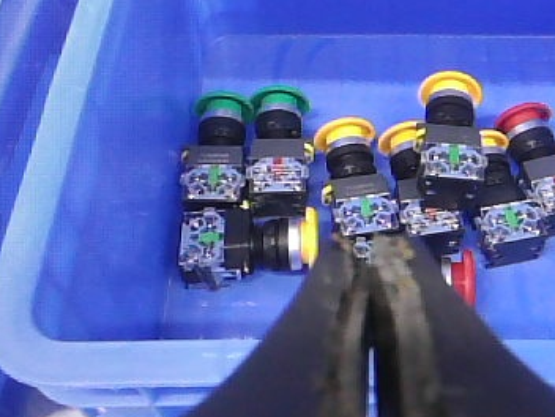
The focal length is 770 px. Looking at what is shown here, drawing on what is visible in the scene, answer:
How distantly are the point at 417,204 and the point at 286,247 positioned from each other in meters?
0.077

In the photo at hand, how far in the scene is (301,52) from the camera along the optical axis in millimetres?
541

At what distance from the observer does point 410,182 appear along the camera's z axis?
0.442 m

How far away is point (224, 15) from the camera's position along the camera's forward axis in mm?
538

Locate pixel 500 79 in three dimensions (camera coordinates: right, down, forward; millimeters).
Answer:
(153, -87, 514)

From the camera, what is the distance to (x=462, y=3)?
513 millimetres

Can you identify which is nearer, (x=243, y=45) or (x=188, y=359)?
(x=188, y=359)

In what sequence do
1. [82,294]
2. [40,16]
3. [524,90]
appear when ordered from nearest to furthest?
[82,294], [40,16], [524,90]

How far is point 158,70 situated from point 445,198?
171 millimetres

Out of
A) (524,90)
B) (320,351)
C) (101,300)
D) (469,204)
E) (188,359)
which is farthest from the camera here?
(524,90)

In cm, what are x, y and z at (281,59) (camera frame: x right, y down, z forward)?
(0.2, -10.4, 53.9)

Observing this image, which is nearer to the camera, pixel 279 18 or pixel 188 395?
pixel 188 395

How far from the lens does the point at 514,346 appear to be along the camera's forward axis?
25.0cm

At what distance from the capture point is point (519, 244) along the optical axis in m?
0.421

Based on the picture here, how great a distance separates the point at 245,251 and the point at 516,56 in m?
0.246

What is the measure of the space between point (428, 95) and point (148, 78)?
0.165m

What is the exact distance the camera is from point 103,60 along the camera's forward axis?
1.120 feet

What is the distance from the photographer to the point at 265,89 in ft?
1.579

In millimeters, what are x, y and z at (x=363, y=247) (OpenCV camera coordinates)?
(46, 21, 420)

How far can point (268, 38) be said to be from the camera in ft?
1.806

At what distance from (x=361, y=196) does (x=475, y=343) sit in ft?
1.152

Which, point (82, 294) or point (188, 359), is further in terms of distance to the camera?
point (82, 294)

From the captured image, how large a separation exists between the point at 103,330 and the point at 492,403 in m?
0.288
